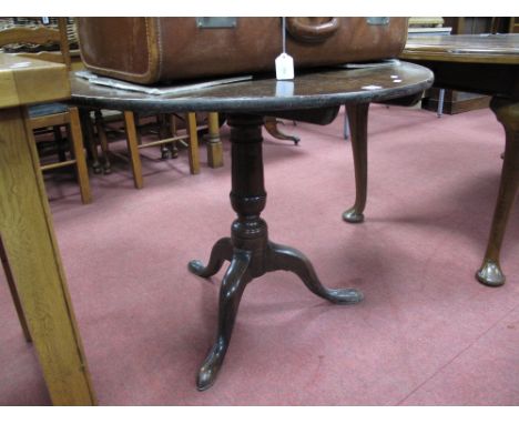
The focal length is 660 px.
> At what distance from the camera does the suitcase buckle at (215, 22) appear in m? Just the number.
1.25
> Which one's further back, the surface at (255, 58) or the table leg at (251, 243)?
table leg at (251, 243)
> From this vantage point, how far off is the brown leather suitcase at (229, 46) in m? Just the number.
1.28
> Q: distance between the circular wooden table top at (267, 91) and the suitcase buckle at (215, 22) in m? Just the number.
0.17
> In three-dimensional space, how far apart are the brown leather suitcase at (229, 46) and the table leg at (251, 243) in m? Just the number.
0.65
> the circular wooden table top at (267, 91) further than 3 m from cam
No
